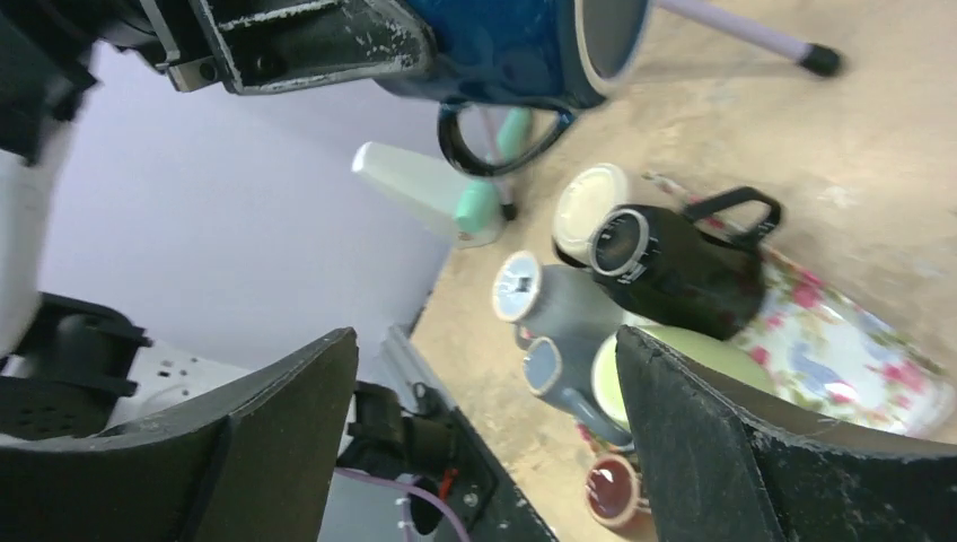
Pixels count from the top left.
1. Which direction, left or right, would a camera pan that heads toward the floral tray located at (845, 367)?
right
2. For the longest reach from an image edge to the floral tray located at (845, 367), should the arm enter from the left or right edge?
left
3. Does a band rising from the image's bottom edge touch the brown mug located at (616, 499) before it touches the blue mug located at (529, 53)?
yes
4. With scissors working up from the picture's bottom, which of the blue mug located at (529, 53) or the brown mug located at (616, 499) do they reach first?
the brown mug
